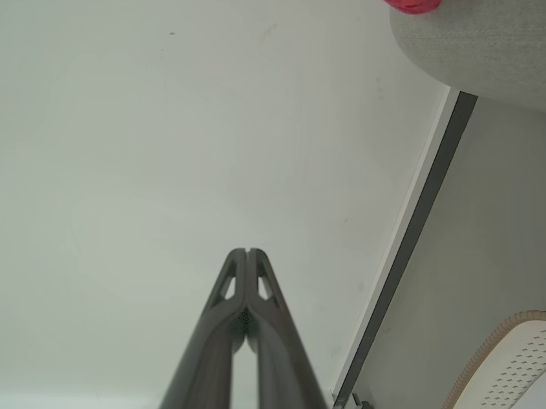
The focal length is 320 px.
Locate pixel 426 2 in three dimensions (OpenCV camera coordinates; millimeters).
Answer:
(120, -159, 270)

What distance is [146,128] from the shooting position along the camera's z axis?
607 millimetres

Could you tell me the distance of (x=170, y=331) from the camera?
842 millimetres

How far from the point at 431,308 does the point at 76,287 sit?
85.4 centimetres

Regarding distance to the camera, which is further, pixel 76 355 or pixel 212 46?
pixel 76 355

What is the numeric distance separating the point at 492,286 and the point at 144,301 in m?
0.770

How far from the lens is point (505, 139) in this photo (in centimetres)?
59.8

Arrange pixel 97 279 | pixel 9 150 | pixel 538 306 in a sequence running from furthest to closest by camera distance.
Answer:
pixel 97 279
pixel 9 150
pixel 538 306

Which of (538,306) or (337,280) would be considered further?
(337,280)

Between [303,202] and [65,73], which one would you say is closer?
[65,73]

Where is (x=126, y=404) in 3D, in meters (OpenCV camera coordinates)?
(-0.492, 0.670, 0.960)

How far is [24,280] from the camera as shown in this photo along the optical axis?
706 millimetres

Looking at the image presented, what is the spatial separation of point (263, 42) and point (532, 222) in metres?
0.534

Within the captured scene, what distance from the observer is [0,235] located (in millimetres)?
651

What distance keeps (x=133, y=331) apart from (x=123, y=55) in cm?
67.9

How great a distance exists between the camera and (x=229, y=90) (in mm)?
599

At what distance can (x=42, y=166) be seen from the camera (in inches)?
23.88

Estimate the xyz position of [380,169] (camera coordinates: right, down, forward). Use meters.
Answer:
(0.226, -0.074, 0.706)

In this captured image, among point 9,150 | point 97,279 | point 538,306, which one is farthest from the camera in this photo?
point 97,279

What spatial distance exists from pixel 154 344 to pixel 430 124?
0.884m

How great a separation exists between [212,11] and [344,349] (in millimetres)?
923

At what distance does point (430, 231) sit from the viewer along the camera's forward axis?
0.770m

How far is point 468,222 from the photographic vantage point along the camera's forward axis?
0.662m
